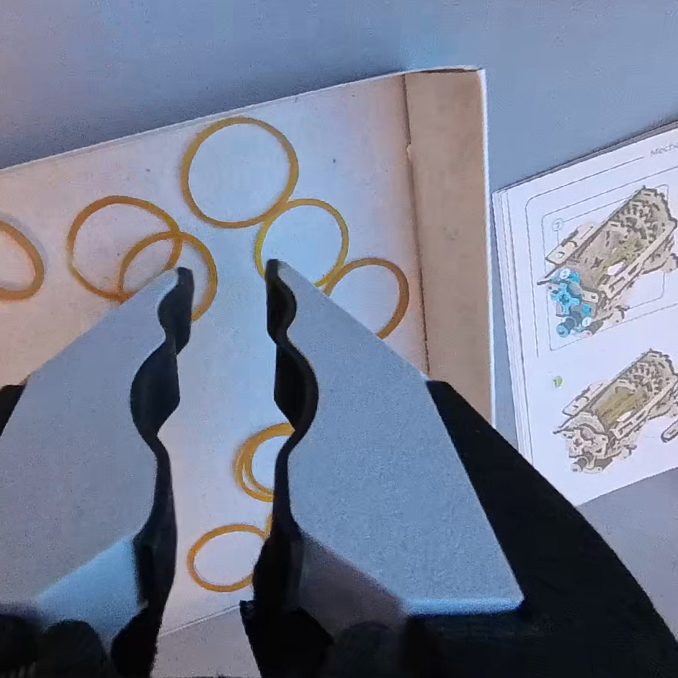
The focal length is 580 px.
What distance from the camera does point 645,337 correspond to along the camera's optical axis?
23.1cm

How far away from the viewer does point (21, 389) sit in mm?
86

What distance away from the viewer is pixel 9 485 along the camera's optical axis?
7.1 cm

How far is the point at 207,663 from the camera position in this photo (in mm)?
219

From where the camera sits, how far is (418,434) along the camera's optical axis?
0.291 feet

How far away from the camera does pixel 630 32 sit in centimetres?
17.9

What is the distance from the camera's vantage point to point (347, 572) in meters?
0.069

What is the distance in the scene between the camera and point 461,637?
0.065 m

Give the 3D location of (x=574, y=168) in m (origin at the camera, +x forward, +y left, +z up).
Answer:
(0.189, -0.067, 0.052)

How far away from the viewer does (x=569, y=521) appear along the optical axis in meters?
0.079

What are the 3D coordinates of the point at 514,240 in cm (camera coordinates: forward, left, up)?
(19.2, -5.1, 3.1)
